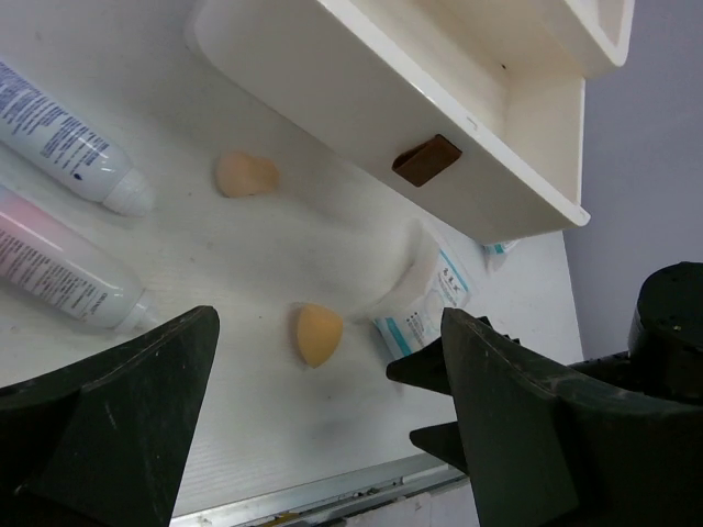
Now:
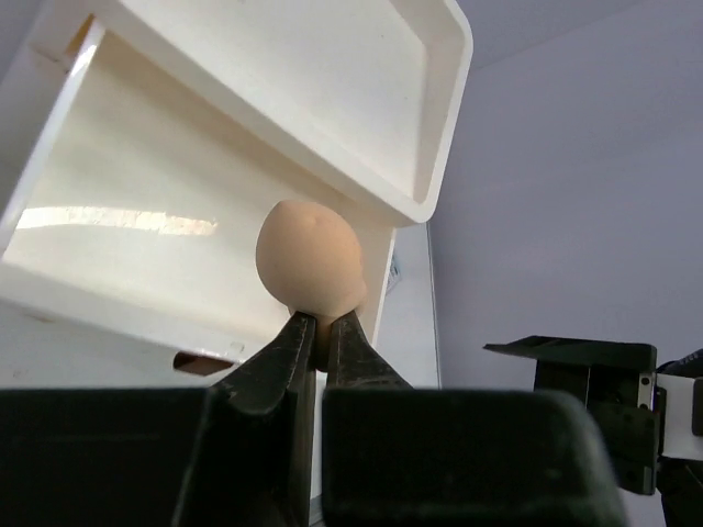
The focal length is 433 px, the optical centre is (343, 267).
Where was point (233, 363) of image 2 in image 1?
[461, 154]
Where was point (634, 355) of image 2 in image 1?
out of view
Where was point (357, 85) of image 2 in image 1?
out of view
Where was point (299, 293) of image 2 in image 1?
moved
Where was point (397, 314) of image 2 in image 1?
[535, 267]
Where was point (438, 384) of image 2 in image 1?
[583, 351]
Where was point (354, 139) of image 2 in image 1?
out of view
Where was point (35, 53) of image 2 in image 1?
out of view
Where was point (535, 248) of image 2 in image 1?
[690, 192]
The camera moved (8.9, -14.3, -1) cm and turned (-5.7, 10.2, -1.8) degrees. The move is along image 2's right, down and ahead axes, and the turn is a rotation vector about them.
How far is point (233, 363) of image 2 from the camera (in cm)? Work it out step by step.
In image 1: (461, 154)
Lens distortion: small
Corrected for the turn = (461, 154) rotated by (5.7, -10.2, 1.8) degrees = (388, 114)
Parallax in y = 114 - 363 = -249 px
Pixels from centre = 114 - 267 = -153 px
Depth = (focal length × move down - pixels from centre × move ahead) / parallax = (433 × (-14.3) - (-153) × (-1)) / (-249) = (-6191.9 - 153) / (-249) = -6344.9 / (-249) = 25.5 cm
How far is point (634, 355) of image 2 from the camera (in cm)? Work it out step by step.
In image 1: out of view, so can't triangulate
Depth by eye ≈ 33.1 cm
